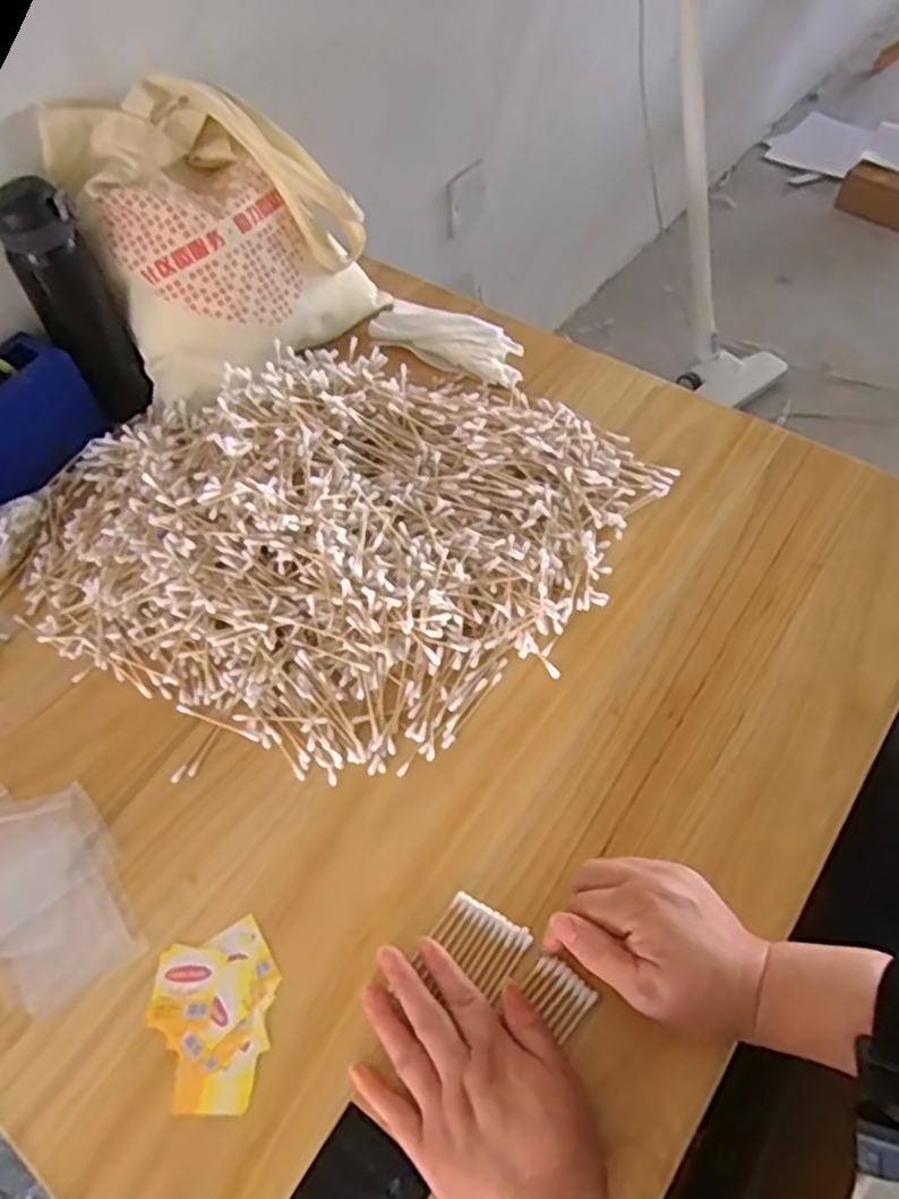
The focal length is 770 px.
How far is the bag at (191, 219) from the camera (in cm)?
71.8
